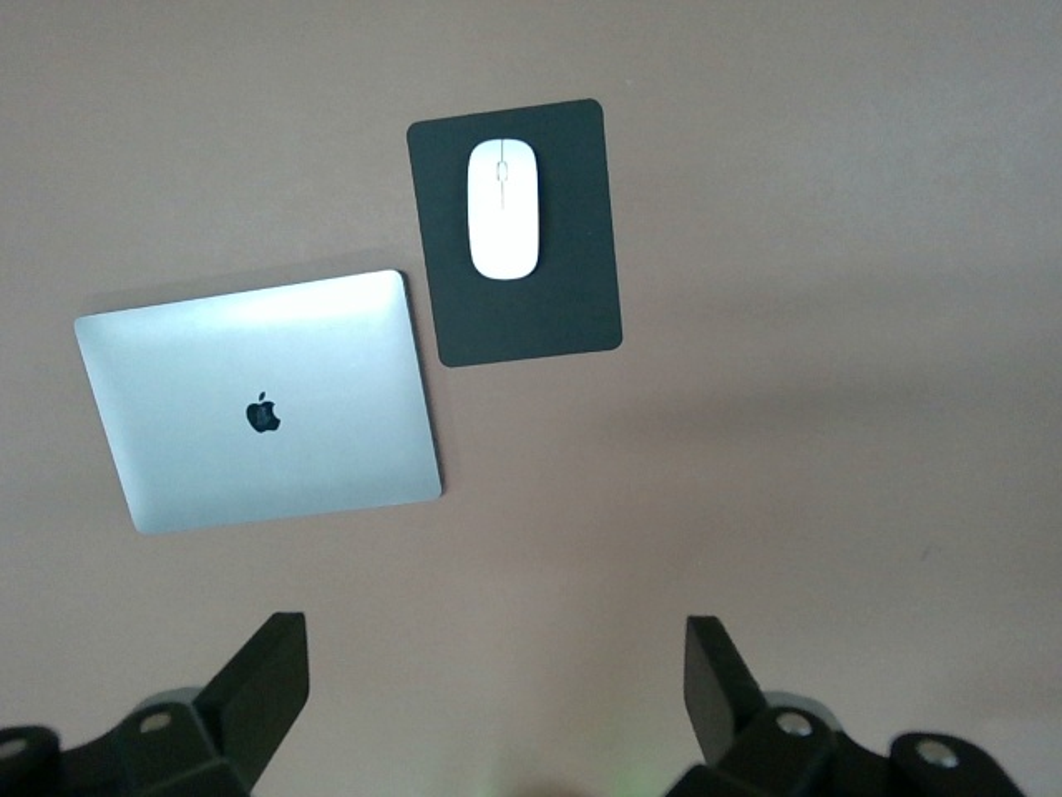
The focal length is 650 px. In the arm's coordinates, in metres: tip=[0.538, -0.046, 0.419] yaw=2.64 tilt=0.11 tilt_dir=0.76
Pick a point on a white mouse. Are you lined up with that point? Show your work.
White mouse: pixel (503, 170)
Spot straight below the gripper: (540, 383)
Offset right in the image ≈ -0.025 m
Offset up in the image ≈ 0.180 m
Image right, in the arm's axes = (cos(yaw), sin(yaw)) = (cos(2.64), sin(2.64)) = (-0.877, 0.481)
Image up, in the arm's axes = (-sin(yaw), cos(yaw)) = (-0.481, -0.877)
Move = offset right × image right + offset up × image up = -0.025 × (-0.877, 0.481) + 0.180 × (-0.481, -0.877) = (-0.065, -0.170) m
New position = tip + move = (0.538, -0.046) + (-0.065, -0.170) = (0.473, -0.216) m
Distance to move = √((-0.065)² + (-0.170)²) = 0.182 m
Lined up (within 0.02 m)? 0.182 ≥ 0.02, so no
